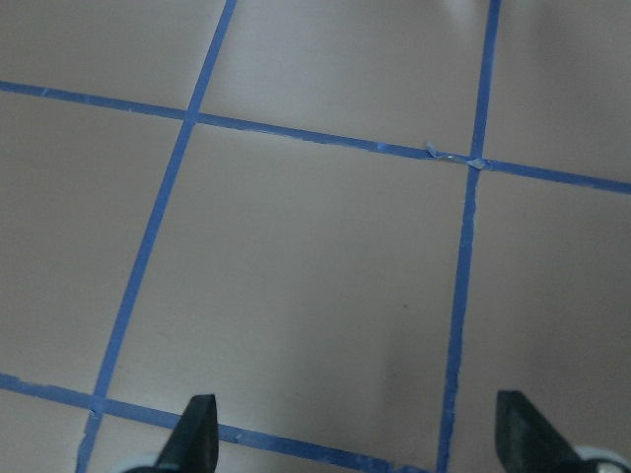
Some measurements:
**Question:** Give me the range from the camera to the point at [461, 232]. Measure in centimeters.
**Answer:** Close to 35.7 centimeters.

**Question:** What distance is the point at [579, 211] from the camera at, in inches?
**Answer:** Somewhere near 14.1 inches.

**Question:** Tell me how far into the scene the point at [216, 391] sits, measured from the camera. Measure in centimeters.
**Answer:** Roughly 32.6 centimeters from the viewpoint.

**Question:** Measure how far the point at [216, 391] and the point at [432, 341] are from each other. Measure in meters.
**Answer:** 0.159 meters or so.

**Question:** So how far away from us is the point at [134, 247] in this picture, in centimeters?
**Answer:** 36.3 centimeters from the camera.

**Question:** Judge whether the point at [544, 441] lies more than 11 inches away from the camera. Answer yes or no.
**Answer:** no

